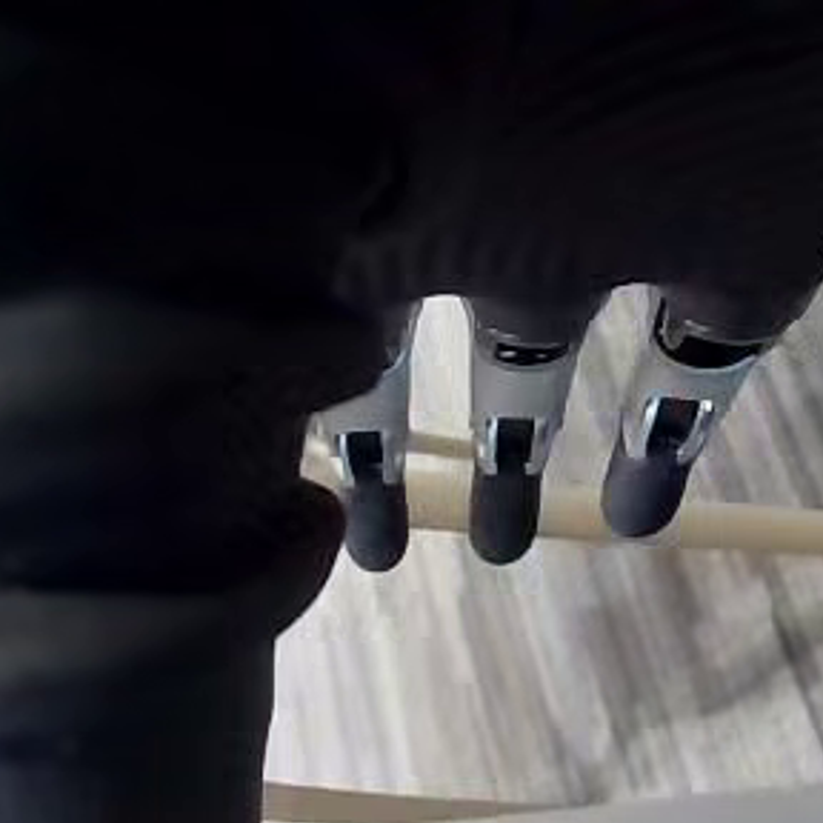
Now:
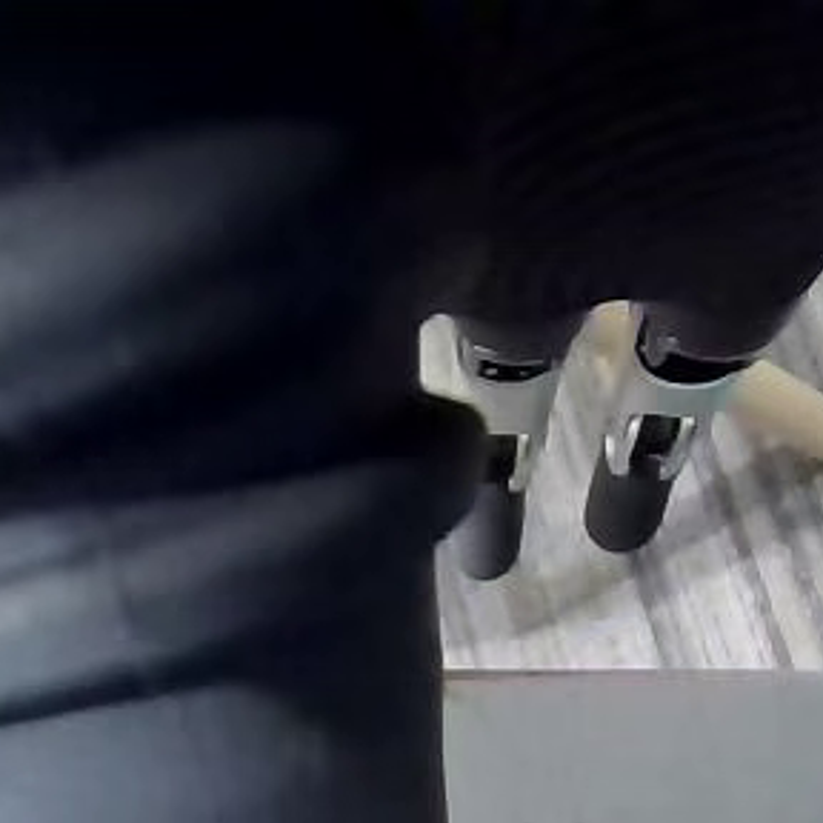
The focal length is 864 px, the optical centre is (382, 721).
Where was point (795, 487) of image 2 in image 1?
out of view
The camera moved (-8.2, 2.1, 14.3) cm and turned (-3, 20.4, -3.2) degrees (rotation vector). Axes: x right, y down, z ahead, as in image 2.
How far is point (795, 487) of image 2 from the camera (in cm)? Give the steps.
Match in image 1: out of view, so can't triangulate
Depth: about 41.7 cm
